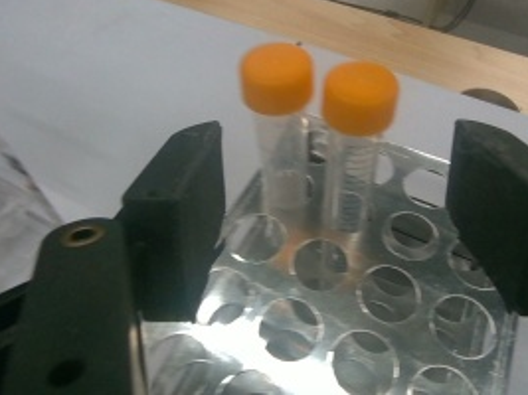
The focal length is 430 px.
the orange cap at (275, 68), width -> That'd be about 1.9 cm.
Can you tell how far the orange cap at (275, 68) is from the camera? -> Estimated at 11.7 cm.
